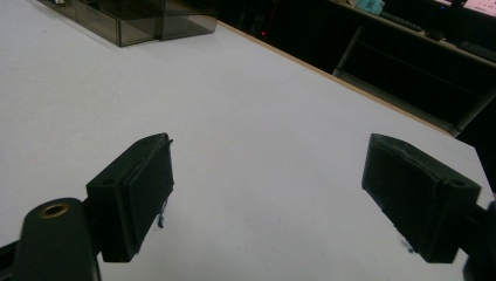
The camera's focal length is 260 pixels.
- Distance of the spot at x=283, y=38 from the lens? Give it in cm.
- Depth: 187.1 cm.
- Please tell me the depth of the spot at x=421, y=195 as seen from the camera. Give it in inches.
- That's 2.9 in.
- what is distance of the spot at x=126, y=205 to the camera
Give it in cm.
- 6.6 cm or so.
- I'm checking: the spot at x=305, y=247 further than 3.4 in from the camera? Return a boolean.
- True
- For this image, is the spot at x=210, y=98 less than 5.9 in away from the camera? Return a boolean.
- False
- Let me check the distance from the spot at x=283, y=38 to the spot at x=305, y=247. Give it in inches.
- Around 75.2 in.
